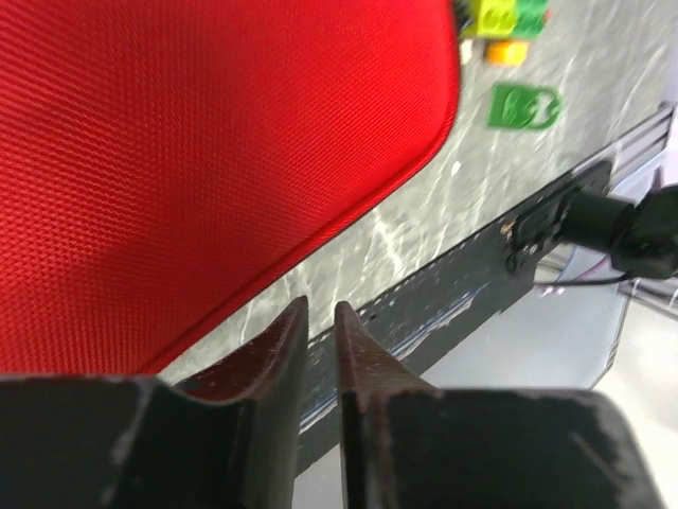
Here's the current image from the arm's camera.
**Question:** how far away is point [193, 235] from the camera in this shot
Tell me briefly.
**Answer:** It's roughly 0.114 m from the lens.

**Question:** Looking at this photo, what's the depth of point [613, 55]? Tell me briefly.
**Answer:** I'd say 0.435 m.

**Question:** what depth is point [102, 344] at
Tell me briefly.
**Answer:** The camera is 0.109 m from point [102, 344].

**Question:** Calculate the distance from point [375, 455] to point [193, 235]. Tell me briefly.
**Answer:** Looks like 0.092 m.

